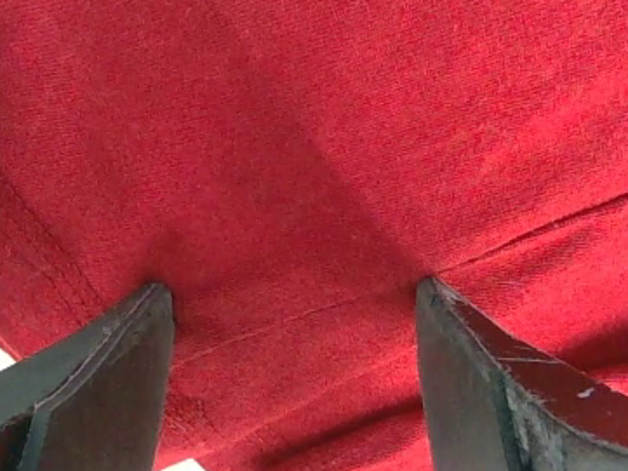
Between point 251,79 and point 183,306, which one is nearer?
point 251,79

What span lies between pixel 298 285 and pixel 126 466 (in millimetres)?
52

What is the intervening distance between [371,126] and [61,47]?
0.057 metres

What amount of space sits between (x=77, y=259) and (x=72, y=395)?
6.0cm

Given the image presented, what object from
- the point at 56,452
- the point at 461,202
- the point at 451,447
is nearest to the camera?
the point at 56,452

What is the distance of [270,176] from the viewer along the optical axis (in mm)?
132

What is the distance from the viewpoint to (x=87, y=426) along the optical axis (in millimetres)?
90

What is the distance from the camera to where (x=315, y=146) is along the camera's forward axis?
12.9cm

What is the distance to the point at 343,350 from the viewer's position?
6.09 inches

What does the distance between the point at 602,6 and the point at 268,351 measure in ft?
0.318

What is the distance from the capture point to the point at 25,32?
0.113 m

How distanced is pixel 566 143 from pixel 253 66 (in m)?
0.061

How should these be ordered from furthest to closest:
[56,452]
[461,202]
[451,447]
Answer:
1. [461,202]
2. [451,447]
3. [56,452]

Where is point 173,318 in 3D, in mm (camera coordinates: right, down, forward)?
(-30, 18, 145)

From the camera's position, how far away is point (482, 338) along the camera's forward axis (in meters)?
0.107

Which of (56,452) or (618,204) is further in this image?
(618,204)

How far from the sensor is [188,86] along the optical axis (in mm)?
121

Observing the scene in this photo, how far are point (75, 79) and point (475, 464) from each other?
0.300 ft

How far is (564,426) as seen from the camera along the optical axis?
7.3 centimetres

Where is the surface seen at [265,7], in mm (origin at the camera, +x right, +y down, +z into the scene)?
(-8, -39, 113)

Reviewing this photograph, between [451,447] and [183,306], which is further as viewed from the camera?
[183,306]

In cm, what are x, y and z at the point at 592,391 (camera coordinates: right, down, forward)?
(3.5, 2.0, 8.8)

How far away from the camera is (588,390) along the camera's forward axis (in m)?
0.088
